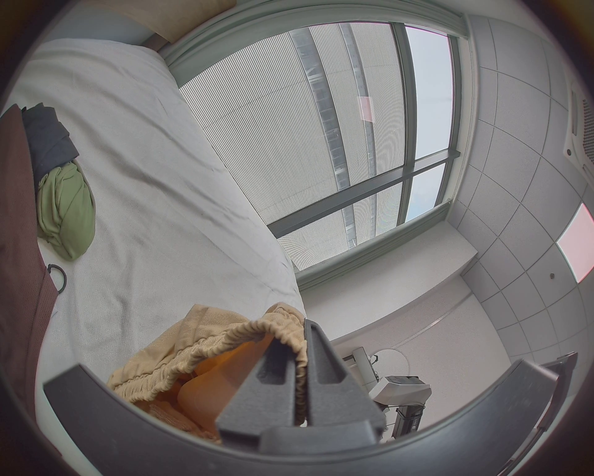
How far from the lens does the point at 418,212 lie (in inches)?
81.22

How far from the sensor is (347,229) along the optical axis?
5.914ft

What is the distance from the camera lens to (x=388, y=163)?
144.8 cm

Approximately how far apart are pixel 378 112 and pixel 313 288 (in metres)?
2.152

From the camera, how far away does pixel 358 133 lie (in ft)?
3.763

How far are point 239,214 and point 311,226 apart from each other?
90.9cm

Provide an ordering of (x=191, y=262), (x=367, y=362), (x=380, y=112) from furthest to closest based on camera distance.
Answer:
1. (x=367, y=362)
2. (x=380, y=112)
3. (x=191, y=262)

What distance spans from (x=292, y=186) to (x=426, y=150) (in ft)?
5.503

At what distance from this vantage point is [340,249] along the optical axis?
2.005m

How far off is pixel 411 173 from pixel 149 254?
2058 mm

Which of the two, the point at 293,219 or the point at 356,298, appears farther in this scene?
the point at 356,298

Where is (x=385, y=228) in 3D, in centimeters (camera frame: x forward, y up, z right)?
(202.9, 13.1, 121.2)

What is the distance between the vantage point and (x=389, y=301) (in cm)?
181.0

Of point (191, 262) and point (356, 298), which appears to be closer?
point (191, 262)

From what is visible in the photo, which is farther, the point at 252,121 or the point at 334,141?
the point at 334,141

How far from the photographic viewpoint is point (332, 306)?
2.007 meters

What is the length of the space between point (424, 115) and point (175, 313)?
7.318ft

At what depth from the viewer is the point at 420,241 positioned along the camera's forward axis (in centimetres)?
211.4

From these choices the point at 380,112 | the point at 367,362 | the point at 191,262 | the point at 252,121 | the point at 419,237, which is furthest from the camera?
the point at 419,237

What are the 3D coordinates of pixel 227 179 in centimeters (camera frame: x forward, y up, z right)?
(87.0, 34.8, -40.8)

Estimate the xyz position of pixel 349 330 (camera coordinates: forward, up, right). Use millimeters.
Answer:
(1775, -1139, 649)

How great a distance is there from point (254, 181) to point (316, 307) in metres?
1.727

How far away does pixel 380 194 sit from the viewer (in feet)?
5.226
